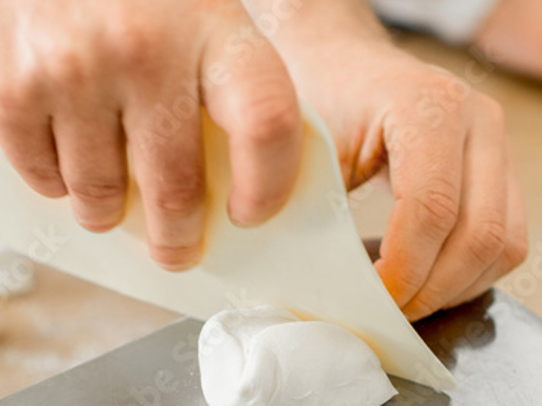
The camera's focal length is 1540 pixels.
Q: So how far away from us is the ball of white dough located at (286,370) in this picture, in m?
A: Estimated at 0.467 m.
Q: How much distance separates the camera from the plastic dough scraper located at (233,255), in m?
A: 0.490 m from the camera.
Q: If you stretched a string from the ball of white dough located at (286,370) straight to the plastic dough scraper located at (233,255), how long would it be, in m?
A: Straight line: 0.047 m.
